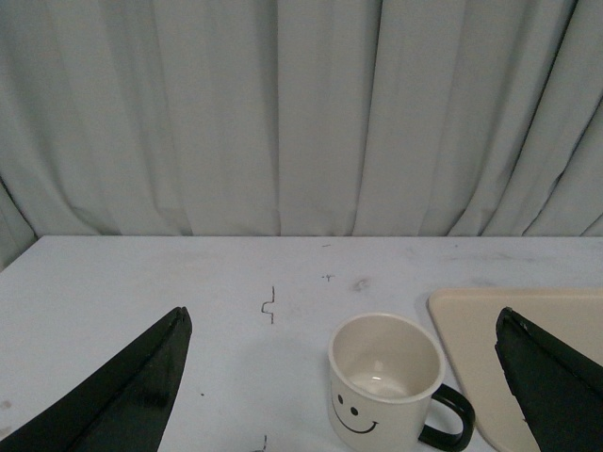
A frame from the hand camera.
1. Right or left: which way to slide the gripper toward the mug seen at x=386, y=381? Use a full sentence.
From the hand's current position, the mug seen at x=386, y=381 is to the right.
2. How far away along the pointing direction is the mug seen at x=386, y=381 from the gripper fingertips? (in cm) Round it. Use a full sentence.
The axial distance from the jaws to the mug seen at x=386, y=381 is 18cm.
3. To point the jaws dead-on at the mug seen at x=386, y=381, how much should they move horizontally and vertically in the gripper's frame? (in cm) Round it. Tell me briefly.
Shift 8cm right and 26cm down.
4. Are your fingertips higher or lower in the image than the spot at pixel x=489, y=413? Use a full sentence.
The fingertips are higher in the image.
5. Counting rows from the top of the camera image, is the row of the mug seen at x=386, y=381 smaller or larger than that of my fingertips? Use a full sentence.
The row number is larger for the mug seen at x=386, y=381.
